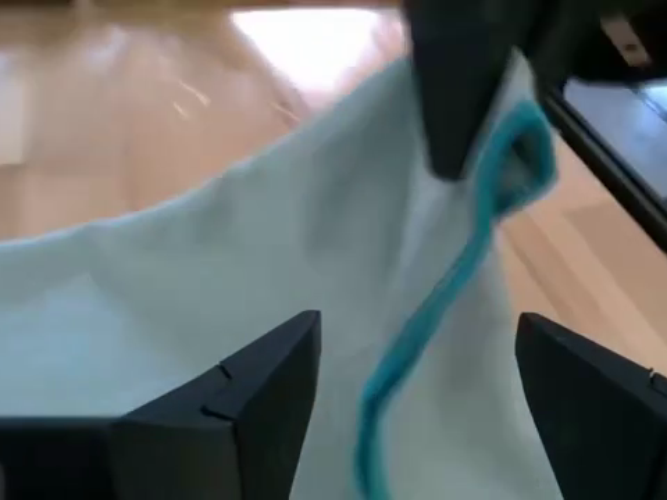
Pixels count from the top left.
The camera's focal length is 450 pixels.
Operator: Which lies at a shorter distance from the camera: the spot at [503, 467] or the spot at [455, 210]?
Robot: spot at [455, 210]
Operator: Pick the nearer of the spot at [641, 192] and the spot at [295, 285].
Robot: spot at [295, 285]
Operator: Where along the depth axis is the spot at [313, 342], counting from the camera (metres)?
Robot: 0.094
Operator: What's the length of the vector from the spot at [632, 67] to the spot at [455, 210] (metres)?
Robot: 0.116
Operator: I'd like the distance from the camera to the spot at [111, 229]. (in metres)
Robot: 0.223
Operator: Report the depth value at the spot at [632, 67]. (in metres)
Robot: 0.162
